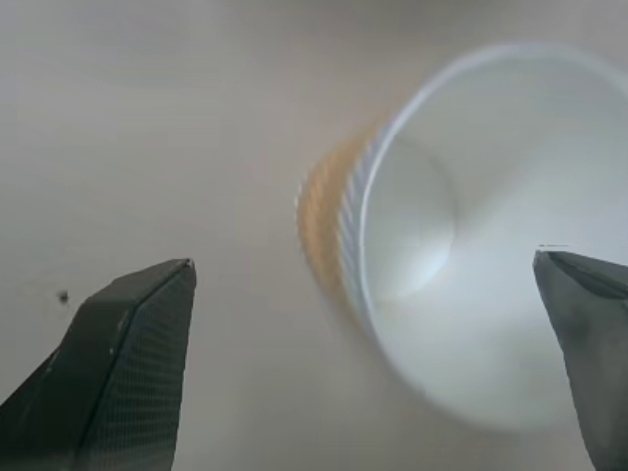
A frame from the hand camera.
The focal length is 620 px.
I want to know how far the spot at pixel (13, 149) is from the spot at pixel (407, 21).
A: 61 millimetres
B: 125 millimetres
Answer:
B
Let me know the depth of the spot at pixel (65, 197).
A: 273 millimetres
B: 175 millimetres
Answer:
B
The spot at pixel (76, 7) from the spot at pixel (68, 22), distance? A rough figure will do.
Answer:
5 millimetres
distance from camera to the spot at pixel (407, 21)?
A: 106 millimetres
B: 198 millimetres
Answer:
B
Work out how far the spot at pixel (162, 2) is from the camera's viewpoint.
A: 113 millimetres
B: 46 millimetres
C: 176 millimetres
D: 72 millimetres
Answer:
C
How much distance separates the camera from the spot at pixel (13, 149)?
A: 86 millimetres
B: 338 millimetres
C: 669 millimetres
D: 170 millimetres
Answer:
D
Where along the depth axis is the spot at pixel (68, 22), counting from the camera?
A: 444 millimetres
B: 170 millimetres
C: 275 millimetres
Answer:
B
